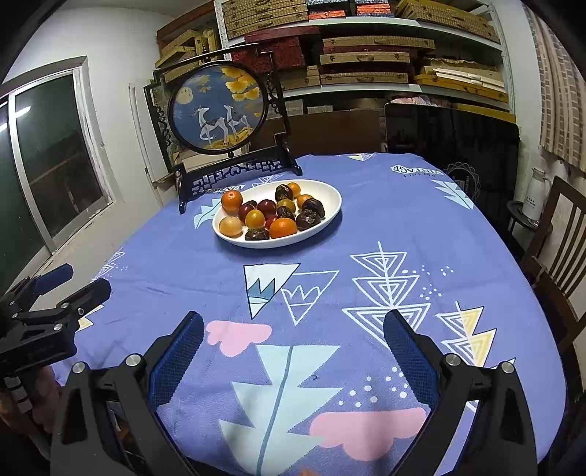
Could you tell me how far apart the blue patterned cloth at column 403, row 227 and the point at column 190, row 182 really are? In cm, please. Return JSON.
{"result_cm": 60.7}
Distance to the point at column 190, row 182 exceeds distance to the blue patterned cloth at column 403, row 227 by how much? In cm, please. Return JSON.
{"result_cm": 27.0}
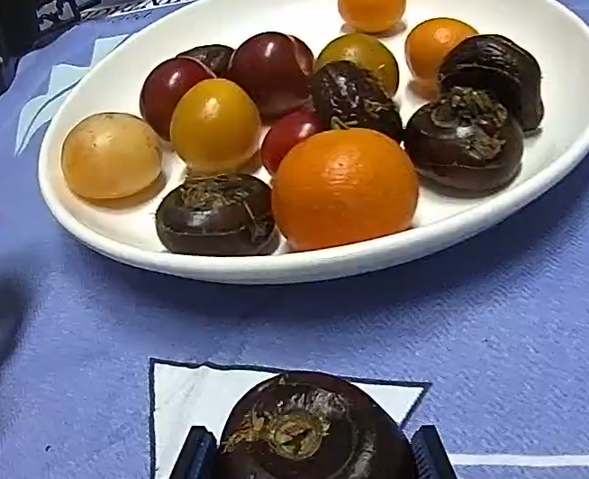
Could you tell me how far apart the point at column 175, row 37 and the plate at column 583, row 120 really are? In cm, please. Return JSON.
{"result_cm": 23.5}
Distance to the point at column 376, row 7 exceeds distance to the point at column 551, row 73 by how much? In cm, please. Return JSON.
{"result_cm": 6.2}
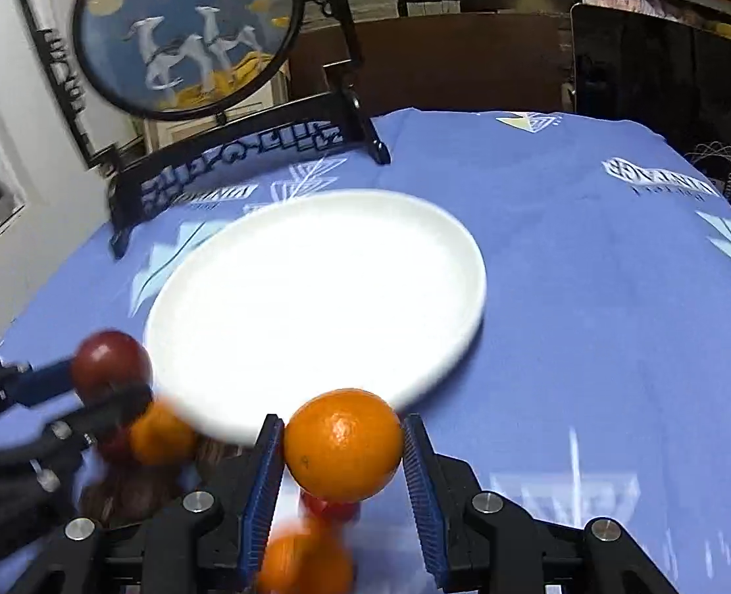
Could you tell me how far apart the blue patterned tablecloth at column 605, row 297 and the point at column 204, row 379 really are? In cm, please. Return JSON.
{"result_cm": 30.0}
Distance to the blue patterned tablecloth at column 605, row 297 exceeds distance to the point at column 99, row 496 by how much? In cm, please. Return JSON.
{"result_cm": 7.6}
